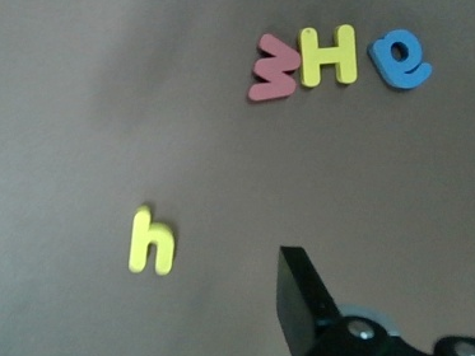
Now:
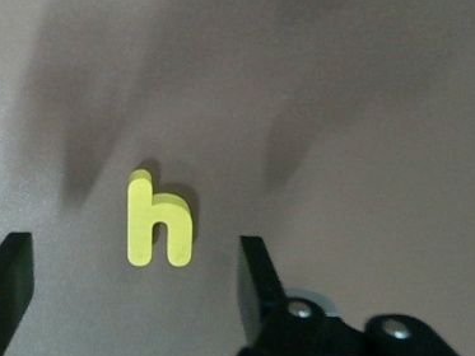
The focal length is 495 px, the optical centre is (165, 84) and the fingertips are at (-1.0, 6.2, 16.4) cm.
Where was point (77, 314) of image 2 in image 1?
[88, 304]
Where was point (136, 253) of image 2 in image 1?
[135, 263]
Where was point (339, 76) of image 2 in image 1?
[276, 157]
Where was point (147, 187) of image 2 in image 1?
[146, 218]
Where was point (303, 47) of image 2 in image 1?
[253, 137]
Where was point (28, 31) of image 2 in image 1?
[80, 110]
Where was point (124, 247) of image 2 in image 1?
[127, 259]
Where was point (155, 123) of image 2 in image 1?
[155, 177]
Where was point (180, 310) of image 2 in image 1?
[161, 306]
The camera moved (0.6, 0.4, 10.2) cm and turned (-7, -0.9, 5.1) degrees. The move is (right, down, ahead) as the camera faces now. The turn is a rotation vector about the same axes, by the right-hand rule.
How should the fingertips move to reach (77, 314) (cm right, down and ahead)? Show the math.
Same point in image 1: (88, 304)
Lens distortion: small
Without the rotation = (88, 304) rotated by (7, 0.9, -5.1) degrees = (116, 240)
Shift in y = 240 - 314 = -74 px
Pixels from centre = 240 - 84 = 156 px
Depth = (focal length * move down - pixels from centre * move ahead) / shift = (495 * 0.4 - 156 * 10.2) / (-74) = (198 - 1591.2) / (-74) = -1393.2 / (-74) = 18.8 cm
Right of the camera = (x - centre x) * depth / focal length = (77 - 165) * 18.8 / 495 = -3.3 cm
Down from the camera = (y - centre y) * depth / focal length = (314 - 84) * 18.8 / 495 = 8.7 cm
From the fingertips = (right, down, depth) - fingertips = (-3.3, 8.7, 18.8) - (-1.0, 6.2, 16.4) = (-2.3, 2.5, 2.4) cm
If I closed now, would that point be between the fingertips? no
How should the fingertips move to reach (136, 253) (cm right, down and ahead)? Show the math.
Same point in image 1: (135, 263)
Lens distortion: small
Without the rotation = (135, 263) rotated by (7, 0.9, -5.1) degrees = (157, 199)
Shift in y = 199 - 253 = -54 px
Pixels from centre = 199 - 84 = 115 px
Depth = (focal length * move down - pixels from centre * move ahead) / shift = (495 * 0.4 - 115 * 10.2) / (-54) = (198 - 1173) / (-54) = -975 / (-54) = 18.1 cm
Right of the camera = (x - centre x) * depth / focal length = (136 - 165) * 18.1 / 495 = -1.1 cm
Down from the camera = (y - centre y) * depth / focal length = (253 - 84) * 18.1 / 495 = 6.2 cm
From the fingertips = (right, down, depth) - fingertips = (-1.1, 6.2, 18.1) - (-1.0, 6.2, 16.4) = (-0.1, 0.0, 1.7) cm
If I closed now, would that point be between the fingertips? no
